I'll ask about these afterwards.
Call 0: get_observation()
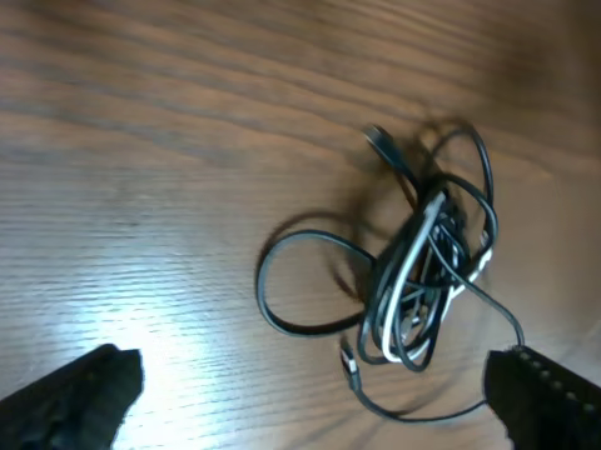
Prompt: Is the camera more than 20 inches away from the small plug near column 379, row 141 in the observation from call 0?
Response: nope

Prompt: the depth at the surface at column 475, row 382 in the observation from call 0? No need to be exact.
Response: 14 inches

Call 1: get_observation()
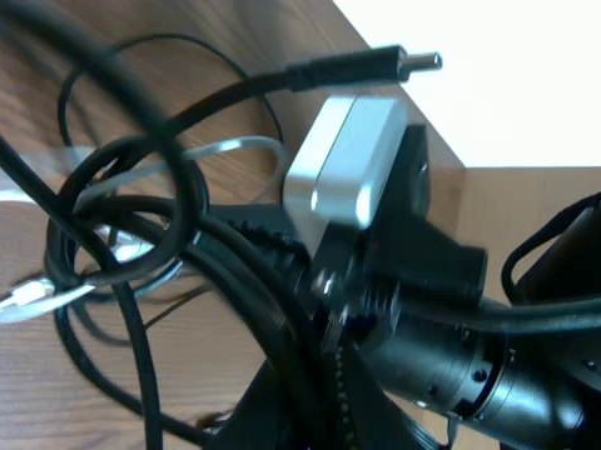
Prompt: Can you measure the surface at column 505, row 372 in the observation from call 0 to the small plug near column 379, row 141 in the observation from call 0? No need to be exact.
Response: 7 inches

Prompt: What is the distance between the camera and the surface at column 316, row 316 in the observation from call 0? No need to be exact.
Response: 10 inches

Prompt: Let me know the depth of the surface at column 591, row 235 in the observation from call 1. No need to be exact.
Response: 5 inches

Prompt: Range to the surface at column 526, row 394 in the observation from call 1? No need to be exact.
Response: 6 inches

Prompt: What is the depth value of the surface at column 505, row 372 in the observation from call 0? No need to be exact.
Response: 4 inches

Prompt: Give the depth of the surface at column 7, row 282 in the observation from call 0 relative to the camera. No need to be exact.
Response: 7 inches

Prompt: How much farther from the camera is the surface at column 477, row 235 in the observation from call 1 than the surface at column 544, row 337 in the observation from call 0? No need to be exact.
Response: 24 inches

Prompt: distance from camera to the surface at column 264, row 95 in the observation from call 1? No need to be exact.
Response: 18 inches

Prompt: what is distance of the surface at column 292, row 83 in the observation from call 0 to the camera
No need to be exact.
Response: 8 inches

